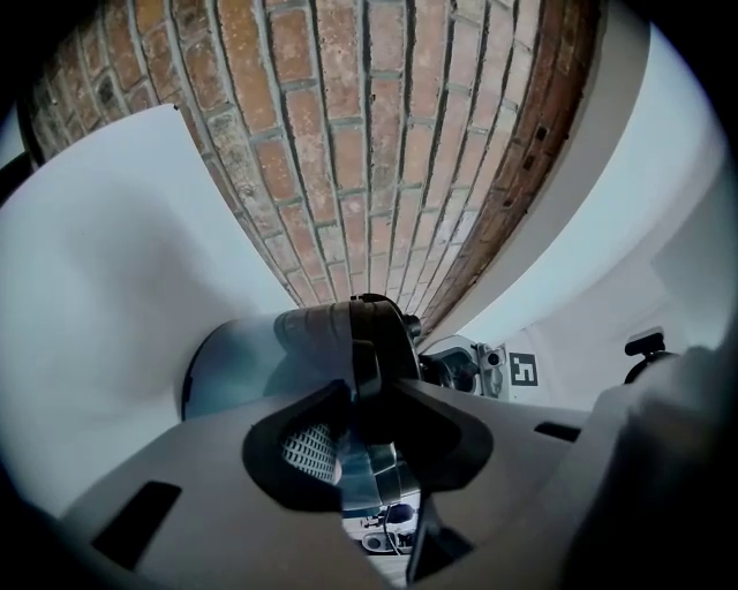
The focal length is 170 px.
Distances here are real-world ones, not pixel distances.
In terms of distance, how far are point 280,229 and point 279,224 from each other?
0.046 feet

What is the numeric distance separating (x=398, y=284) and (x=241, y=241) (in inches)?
18.35

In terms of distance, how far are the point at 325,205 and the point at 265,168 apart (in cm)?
12.3

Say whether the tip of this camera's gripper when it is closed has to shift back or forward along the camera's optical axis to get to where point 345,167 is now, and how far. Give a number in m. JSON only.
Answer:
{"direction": "forward", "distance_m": 0.140}

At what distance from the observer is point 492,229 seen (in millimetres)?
429

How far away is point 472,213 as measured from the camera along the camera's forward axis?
37.3cm

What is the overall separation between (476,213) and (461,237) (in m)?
0.08

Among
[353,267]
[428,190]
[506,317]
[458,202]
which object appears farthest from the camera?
[506,317]

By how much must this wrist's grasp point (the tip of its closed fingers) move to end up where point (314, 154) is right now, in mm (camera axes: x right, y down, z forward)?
(-87, -270, 113)

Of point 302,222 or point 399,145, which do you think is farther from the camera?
point 302,222

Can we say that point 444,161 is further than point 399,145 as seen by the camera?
Yes

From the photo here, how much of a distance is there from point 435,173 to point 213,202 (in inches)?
14.98

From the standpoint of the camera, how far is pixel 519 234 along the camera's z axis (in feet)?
1.26

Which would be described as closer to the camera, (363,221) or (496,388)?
(496,388)

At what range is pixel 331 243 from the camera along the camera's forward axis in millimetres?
385

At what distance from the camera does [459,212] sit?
36.7 cm

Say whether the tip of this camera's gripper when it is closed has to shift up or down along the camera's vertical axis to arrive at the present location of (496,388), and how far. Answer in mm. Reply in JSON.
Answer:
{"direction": "down", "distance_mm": 87}

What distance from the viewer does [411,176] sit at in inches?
11.06

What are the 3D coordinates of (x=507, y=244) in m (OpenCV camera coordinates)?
(0.447, -0.154, 0.446)

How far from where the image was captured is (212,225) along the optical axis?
0.19m

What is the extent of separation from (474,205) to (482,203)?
24 mm

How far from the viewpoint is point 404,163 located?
257 mm

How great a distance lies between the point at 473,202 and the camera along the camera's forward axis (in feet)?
1.13

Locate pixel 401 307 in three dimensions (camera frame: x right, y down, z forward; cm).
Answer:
(16.1, 5.8, 75.4)

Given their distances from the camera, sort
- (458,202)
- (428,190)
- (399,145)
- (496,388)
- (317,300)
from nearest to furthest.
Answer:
(496,388) → (399,145) → (428,190) → (458,202) → (317,300)

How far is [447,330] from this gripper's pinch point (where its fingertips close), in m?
0.91

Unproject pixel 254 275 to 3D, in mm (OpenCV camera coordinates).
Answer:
(-213, -35, 302)
